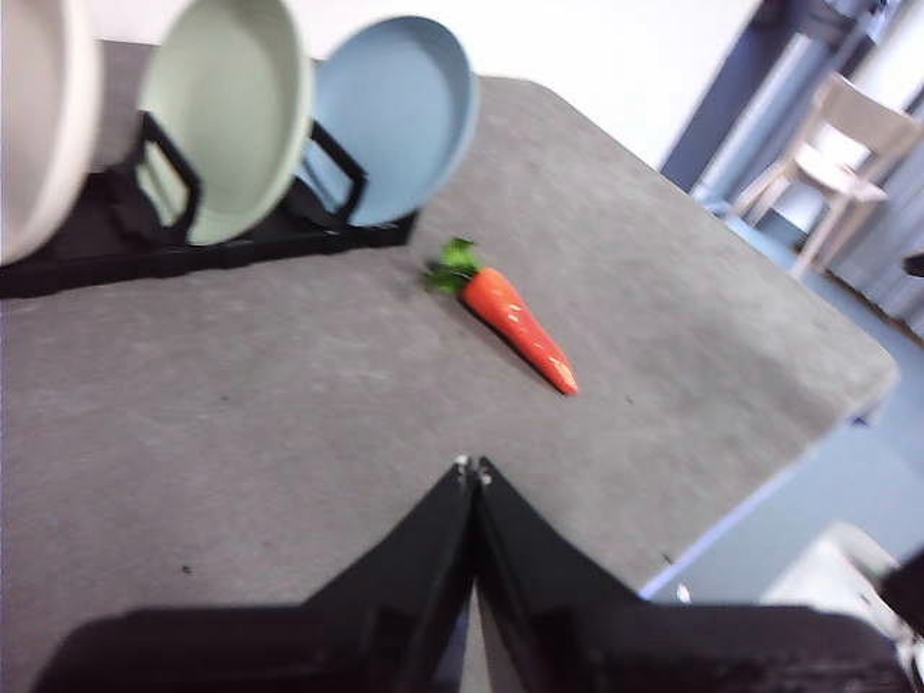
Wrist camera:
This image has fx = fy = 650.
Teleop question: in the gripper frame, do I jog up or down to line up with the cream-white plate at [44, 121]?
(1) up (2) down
1
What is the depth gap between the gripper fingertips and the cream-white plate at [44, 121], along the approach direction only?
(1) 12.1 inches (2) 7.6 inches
1
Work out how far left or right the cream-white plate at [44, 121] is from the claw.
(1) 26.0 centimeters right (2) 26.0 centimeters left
2
